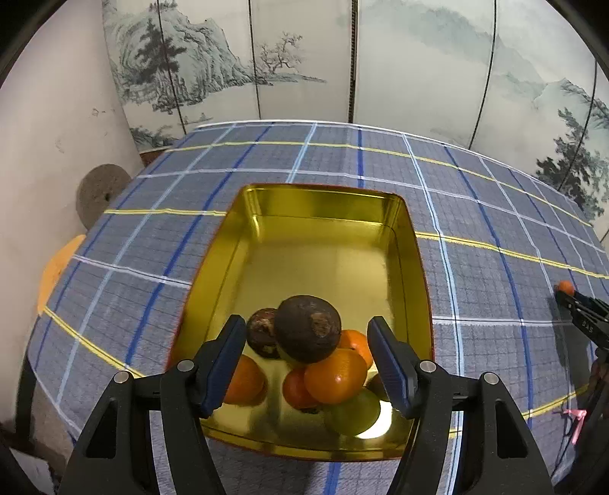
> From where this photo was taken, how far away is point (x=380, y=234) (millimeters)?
258
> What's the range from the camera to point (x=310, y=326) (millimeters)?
119
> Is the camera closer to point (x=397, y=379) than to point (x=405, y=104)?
yes
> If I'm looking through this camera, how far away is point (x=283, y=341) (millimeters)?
119
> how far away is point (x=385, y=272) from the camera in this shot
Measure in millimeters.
227
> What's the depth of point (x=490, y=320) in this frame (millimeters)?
184
